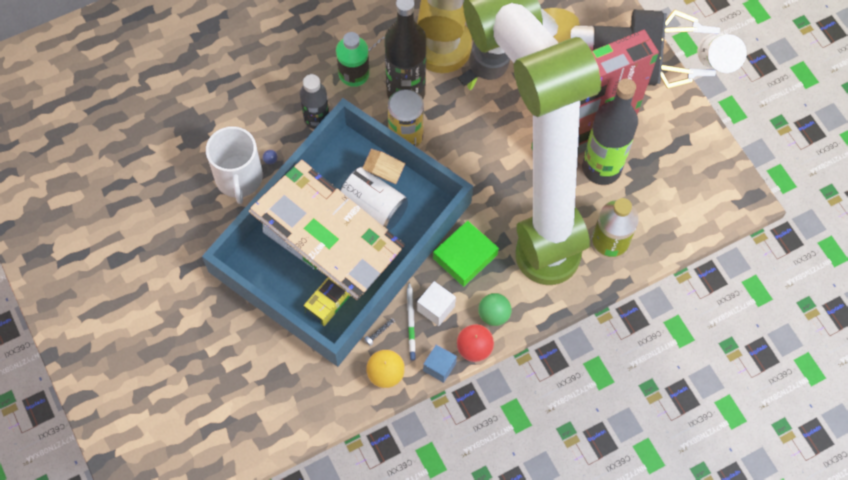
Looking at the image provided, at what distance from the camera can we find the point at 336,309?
2.257 metres

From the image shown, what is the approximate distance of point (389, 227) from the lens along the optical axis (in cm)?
230.3

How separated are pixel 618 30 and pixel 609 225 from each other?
0.387m

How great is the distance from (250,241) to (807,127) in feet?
5.638

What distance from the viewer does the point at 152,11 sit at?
8.257 ft

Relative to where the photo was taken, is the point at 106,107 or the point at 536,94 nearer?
the point at 536,94

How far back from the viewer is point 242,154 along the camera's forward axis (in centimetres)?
238.2

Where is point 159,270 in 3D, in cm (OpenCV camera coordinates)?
(-48.0, 5.5, 229.8)

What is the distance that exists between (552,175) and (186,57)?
0.846 metres

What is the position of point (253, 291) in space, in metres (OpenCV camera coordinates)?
(-0.297, 0.090, 2.203)

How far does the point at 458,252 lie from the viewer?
89.76 inches

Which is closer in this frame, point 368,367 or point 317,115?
point 368,367

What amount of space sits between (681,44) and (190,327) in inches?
70.11

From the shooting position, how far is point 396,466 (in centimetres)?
299.0

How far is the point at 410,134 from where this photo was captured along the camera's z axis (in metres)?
2.339

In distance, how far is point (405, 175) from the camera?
2.375m

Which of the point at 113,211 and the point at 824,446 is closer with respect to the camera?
the point at 113,211
